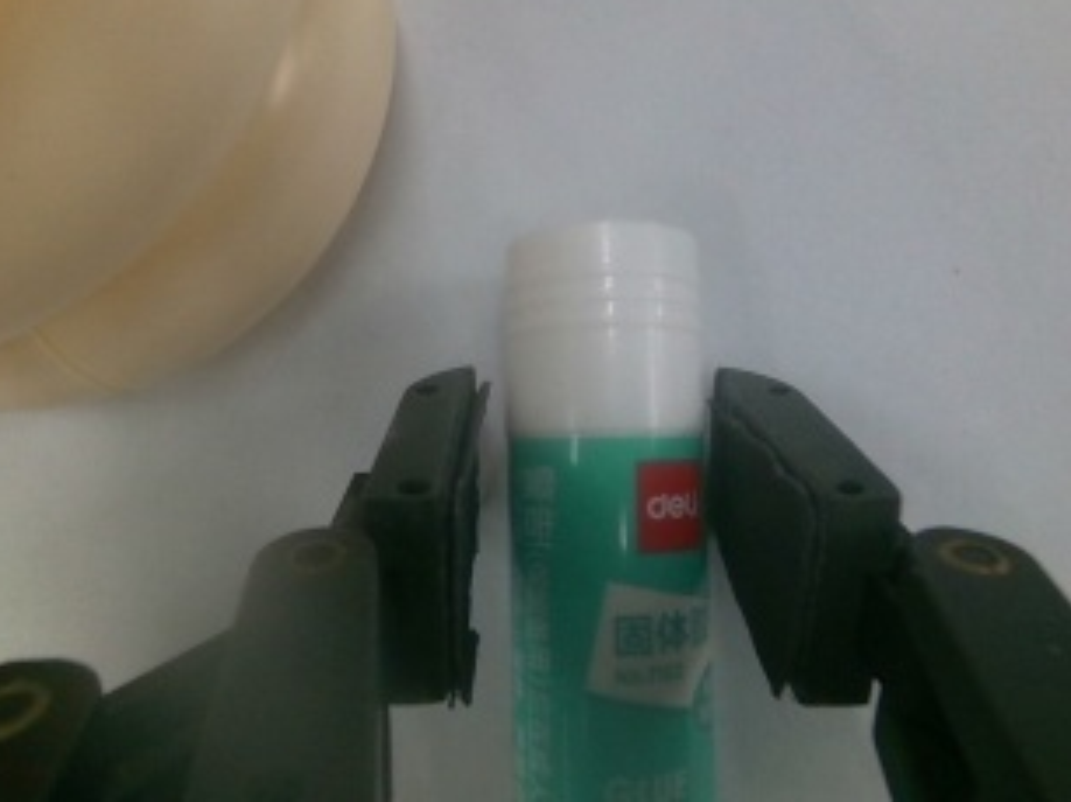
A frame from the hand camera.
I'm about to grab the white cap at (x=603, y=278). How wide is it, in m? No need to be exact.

0.02 m

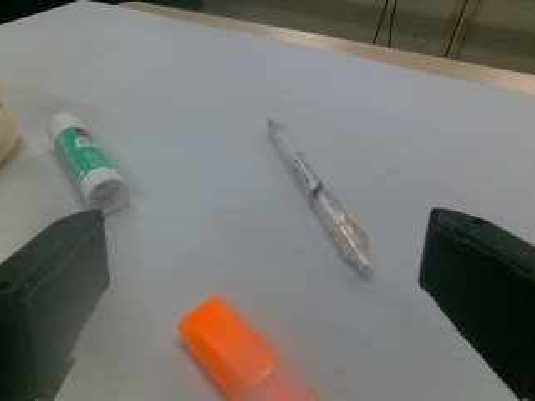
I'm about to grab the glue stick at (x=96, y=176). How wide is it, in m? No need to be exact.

0.02 m

